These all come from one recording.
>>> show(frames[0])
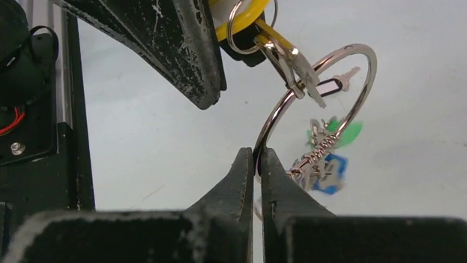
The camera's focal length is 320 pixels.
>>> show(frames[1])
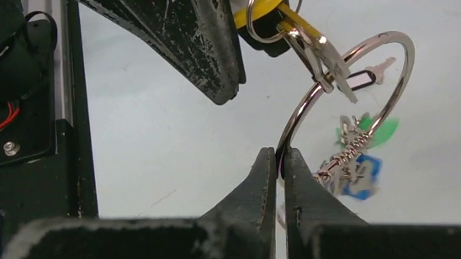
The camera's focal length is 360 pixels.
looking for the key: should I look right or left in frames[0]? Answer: right
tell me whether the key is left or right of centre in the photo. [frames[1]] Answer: right
